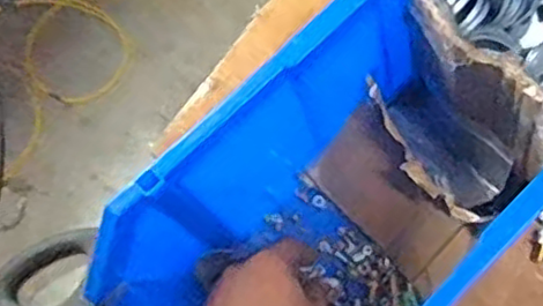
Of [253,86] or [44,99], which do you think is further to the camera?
[44,99]

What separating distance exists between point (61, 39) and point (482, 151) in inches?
50.99

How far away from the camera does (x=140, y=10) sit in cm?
170.3

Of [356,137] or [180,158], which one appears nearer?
[180,158]

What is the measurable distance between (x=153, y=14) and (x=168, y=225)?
1227mm

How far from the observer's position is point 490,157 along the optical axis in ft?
1.87

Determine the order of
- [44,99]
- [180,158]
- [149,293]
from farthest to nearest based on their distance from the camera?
[44,99]
[149,293]
[180,158]

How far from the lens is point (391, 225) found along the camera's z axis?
1.973 feet

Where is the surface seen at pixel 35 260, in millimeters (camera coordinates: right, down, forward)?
(-467, 217, 1589)

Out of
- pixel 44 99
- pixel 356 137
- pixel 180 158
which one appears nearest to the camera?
pixel 180 158

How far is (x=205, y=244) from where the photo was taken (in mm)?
595

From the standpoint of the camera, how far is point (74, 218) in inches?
63.10

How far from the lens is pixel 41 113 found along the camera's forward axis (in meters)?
1.67

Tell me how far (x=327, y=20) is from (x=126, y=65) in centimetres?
121.5

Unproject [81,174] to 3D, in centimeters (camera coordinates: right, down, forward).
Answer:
(-38.5, 4.7, 162.4)

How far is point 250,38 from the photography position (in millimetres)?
715

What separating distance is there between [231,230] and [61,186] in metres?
1.08

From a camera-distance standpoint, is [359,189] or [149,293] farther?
[359,189]

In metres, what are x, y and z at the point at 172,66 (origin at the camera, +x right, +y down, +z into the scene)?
(-0.206, -0.184, 1.657)

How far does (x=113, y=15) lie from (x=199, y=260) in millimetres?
1205

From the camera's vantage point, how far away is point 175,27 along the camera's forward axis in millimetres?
1685

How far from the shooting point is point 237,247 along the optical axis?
0.61m

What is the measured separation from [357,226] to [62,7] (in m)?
1.25
